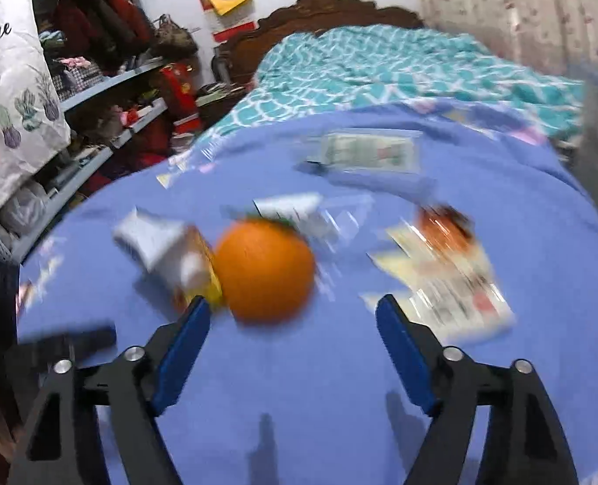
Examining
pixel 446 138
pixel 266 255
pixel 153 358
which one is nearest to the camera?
pixel 153 358

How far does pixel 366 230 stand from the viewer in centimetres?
26.5

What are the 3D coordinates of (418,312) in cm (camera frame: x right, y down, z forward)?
(9.0, 5.3, 18.6)

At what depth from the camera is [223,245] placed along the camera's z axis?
0.207m

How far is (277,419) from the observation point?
5.93 inches

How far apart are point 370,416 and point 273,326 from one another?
0.339ft

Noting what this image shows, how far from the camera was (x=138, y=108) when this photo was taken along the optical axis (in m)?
1.481

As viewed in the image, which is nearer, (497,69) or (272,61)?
(497,69)

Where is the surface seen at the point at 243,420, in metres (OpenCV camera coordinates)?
(-0.037, 0.123, 0.154)

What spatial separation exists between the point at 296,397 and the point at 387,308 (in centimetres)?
10.5

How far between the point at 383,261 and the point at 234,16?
2.395 meters

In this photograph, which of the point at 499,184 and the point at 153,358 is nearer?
the point at 153,358

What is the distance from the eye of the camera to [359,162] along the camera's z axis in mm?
367

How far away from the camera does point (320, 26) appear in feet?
5.313

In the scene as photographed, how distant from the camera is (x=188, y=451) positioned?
0.448 feet

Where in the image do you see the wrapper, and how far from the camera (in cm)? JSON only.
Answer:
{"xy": [451, 285], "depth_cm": 19.2}

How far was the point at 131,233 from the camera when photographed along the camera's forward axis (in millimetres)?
221

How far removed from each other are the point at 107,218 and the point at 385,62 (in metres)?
1.401
